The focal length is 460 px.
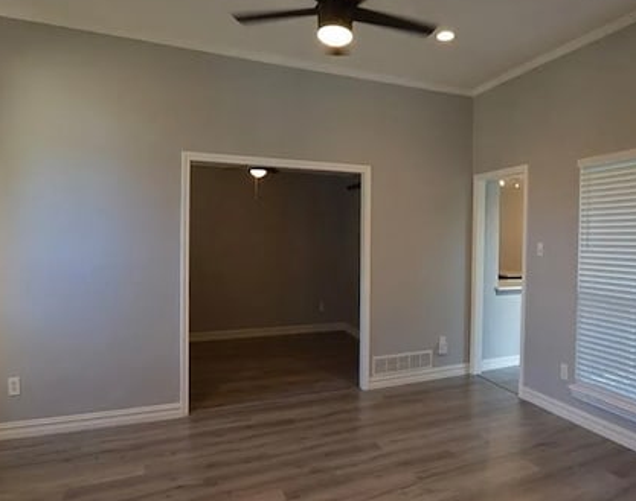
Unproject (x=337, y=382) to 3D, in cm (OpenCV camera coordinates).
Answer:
(23, 136, 477)

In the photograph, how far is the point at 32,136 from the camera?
3722 mm

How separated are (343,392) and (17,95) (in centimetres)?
356

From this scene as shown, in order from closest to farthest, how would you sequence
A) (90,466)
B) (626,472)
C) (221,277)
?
(626,472)
(90,466)
(221,277)

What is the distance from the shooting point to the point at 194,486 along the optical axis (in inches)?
115

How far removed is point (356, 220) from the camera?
7.20m

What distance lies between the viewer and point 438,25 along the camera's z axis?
331 centimetres

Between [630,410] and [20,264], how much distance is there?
4513mm

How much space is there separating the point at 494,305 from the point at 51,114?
14.6ft

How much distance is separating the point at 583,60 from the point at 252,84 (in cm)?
279

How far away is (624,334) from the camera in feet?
10.1

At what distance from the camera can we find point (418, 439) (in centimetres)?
337

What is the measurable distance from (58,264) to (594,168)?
4153 millimetres

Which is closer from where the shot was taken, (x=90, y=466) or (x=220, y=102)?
(x=90, y=466)

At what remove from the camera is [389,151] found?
4548mm

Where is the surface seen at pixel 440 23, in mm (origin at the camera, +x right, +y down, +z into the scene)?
(918, -1693, 3294)

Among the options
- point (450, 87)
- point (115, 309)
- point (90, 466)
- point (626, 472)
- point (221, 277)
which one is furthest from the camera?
point (221, 277)

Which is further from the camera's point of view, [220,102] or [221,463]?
[220,102]

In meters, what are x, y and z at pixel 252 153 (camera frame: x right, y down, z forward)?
(-0.54, -0.86, 4.16)

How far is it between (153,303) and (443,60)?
323cm

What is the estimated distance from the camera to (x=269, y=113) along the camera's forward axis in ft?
13.8

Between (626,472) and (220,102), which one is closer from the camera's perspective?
(626,472)

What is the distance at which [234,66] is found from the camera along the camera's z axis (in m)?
4.11
